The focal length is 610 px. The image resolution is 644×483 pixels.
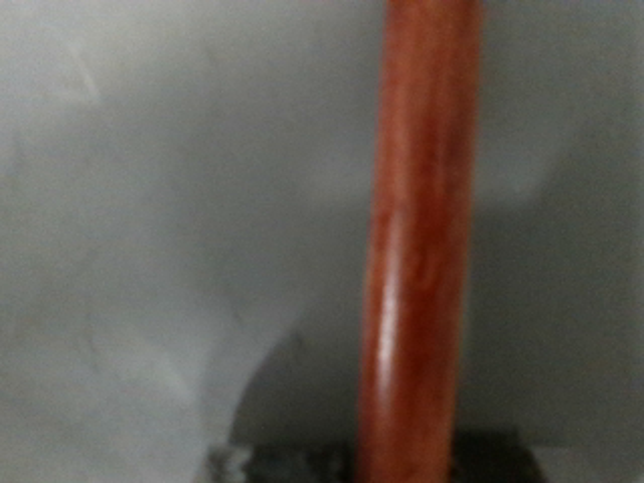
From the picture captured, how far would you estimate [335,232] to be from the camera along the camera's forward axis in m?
0.065

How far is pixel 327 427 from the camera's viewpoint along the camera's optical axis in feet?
0.218

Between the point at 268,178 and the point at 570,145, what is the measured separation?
31 mm

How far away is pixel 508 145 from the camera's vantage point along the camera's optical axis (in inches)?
2.51

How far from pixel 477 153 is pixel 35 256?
0.157 feet

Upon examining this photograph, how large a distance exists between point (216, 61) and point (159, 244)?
20mm

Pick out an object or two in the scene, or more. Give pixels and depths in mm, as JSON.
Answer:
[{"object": "red-brown stick", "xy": [423, 242], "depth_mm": 62}]

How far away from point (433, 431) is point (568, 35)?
0.141ft

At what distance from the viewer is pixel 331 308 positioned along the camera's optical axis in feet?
0.215

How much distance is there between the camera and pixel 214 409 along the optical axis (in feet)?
0.218

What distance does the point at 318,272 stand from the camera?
0.214ft

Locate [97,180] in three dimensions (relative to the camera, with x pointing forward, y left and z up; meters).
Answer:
(0.065, 0.025, 0.006)

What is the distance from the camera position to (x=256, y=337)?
0.066 meters

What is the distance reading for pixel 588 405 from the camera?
0.216ft

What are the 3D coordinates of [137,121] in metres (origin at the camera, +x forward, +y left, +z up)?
(0.064, 0.020, 0.012)
